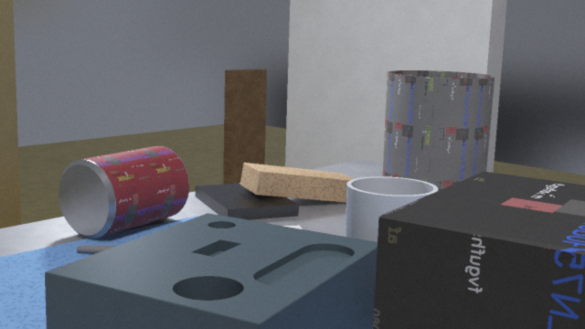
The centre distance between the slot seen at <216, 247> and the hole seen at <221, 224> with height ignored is 5.7 centimetres.
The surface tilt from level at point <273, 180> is 90°.
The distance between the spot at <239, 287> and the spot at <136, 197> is 29.6 centimetres.
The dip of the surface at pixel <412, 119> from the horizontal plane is 90°.
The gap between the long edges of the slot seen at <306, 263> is 3.5 centimetres.
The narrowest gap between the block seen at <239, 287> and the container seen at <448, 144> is 25.8 centimetres.
